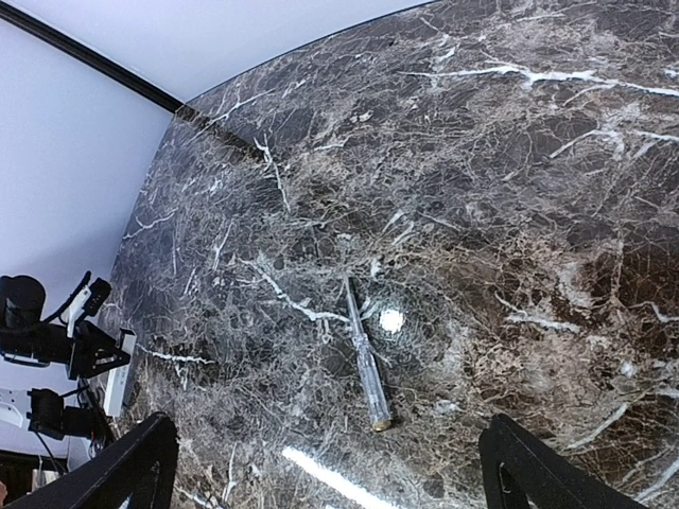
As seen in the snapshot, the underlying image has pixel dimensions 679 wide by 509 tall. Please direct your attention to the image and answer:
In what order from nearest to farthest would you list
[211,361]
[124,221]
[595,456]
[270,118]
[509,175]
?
1. [595,456]
2. [509,175]
3. [211,361]
4. [270,118]
5. [124,221]

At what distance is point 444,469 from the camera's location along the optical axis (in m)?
0.20

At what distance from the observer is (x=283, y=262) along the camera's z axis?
359 millimetres

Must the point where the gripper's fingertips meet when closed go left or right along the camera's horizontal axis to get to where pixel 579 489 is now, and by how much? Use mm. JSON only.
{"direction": "right", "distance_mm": 51}

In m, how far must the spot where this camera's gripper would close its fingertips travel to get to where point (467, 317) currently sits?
0.16

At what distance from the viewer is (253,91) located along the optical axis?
1.787 feet

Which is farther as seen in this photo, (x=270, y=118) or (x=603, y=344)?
(x=270, y=118)

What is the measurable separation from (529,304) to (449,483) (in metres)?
0.12

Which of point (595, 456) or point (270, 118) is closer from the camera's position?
point (595, 456)

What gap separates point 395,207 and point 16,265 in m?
0.82

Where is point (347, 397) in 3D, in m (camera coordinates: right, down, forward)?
(0.014, 0.108, 0.264)

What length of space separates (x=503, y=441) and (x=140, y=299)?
0.62 meters

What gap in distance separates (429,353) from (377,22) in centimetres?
39.8

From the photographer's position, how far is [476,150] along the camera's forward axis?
26.0 centimetres

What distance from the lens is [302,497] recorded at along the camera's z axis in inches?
10.05

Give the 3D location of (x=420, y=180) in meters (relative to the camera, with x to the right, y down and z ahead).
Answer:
(0.074, -0.061, 0.285)

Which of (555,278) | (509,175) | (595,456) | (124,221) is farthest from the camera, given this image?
(124,221)

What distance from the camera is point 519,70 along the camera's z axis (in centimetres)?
25.2

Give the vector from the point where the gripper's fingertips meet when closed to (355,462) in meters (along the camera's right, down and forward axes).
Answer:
(0.019, 0.102, 0.146)

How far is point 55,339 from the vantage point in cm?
39.8

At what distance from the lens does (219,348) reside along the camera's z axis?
38.5 cm

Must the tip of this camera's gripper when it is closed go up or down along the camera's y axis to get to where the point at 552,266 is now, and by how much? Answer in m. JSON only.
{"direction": "up", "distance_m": 0.045}

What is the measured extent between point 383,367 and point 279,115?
359 mm

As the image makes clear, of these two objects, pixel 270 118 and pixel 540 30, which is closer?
pixel 540 30

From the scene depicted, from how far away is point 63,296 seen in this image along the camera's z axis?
694 millimetres

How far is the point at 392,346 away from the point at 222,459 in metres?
0.23

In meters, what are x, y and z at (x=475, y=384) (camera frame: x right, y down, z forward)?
(0.093, 0.081, 0.208)
